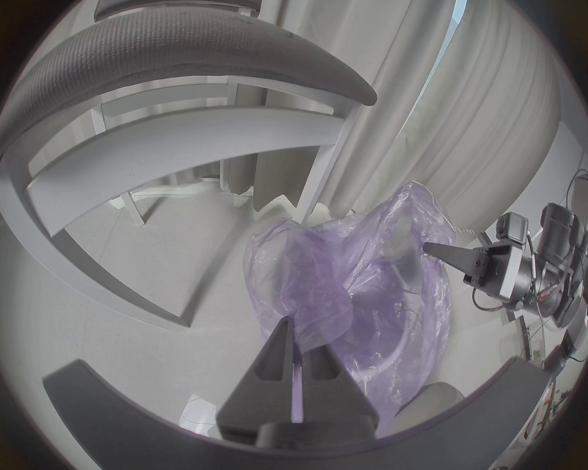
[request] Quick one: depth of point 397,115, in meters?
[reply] 0.309m.
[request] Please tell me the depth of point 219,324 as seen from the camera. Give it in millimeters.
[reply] 322mm.
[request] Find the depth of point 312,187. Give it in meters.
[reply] 0.277m.
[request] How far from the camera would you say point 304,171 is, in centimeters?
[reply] 49.4cm.
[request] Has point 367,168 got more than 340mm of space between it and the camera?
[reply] Yes.
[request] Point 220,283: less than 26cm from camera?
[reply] No.
